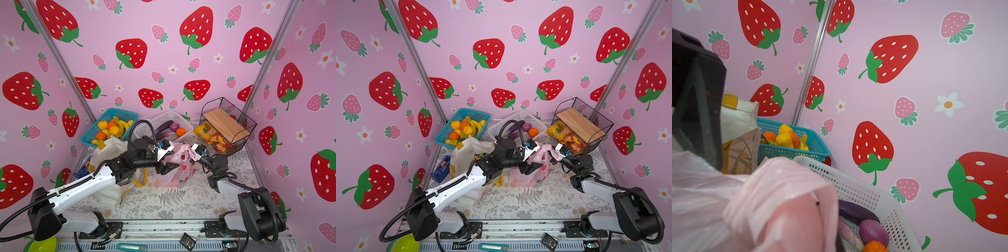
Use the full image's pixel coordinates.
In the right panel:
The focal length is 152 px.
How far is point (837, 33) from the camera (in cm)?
75.9
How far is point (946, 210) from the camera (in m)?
0.407
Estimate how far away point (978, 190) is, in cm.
37.0
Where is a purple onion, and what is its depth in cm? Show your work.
Location: (872, 231)
Opposite edges: (859, 230), (888, 236)
Size in the image = √((888 - 859)² + (236 - 230)²) = 30 px
Actual size ≈ 7.2 cm
Distance from the camera = focal length × actual size / size in the image = 152 × 7.2 / 30 = 36.5 cm
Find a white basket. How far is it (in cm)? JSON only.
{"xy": [866, 192], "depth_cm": 49.2}
